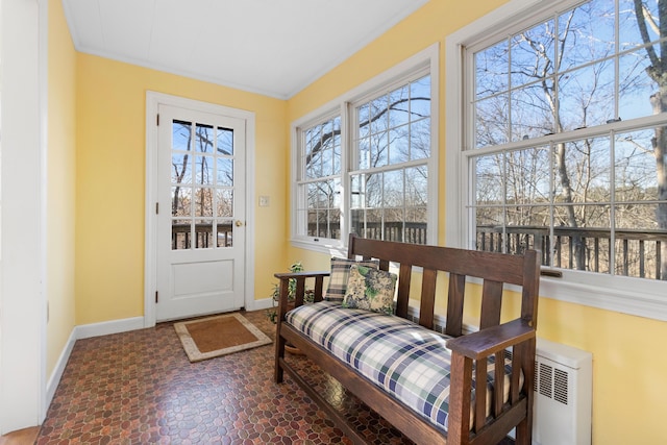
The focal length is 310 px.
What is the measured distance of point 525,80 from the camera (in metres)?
1.76

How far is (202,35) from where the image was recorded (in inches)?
104

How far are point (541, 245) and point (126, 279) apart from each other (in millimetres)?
3424

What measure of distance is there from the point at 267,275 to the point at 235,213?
0.85 meters

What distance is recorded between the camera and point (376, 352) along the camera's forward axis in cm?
143

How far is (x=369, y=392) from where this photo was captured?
4.56ft

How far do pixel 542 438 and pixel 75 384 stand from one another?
2742mm

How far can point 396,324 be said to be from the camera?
1720mm

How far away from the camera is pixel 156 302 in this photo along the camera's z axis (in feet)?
10.5

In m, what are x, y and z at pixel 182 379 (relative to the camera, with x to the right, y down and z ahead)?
(-1.03, 1.08, 2.15)

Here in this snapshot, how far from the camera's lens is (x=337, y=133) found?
324cm

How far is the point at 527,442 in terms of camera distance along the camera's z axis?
1351 mm

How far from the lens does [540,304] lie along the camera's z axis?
1625 millimetres

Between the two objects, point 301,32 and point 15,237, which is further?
point 301,32

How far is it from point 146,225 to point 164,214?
7.8 inches

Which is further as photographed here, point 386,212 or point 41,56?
point 386,212

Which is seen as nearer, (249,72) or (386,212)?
(386,212)

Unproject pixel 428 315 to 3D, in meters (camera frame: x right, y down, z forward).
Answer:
(0.57, 0.55, 1.87)

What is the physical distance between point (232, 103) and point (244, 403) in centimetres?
303

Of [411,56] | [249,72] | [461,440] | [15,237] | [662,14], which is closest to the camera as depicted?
[461,440]

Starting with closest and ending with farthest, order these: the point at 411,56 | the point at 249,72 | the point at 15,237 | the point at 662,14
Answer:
the point at 662,14, the point at 15,237, the point at 411,56, the point at 249,72

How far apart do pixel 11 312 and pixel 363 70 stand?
9.43 ft

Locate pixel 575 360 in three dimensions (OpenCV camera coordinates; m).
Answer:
(1.03, 0.58, 1.34)
